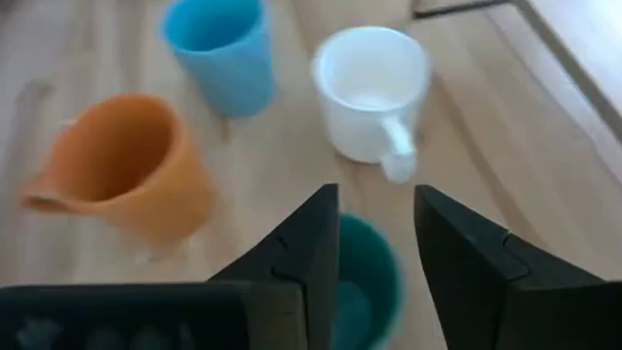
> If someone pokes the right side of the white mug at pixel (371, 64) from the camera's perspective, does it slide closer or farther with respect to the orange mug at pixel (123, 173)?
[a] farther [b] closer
[b] closer
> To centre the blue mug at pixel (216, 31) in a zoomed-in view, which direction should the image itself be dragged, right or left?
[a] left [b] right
[b] right
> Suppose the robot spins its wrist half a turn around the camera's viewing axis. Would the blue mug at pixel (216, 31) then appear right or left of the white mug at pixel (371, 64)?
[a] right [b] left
[a] right
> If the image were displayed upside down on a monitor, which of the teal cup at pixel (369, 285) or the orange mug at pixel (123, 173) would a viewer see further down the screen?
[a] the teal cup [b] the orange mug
[b] the orange mug
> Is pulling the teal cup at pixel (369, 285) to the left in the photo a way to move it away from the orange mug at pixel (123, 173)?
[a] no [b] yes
[a] no
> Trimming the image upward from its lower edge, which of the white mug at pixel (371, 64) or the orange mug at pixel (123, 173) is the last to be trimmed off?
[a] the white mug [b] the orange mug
[a] the white mug
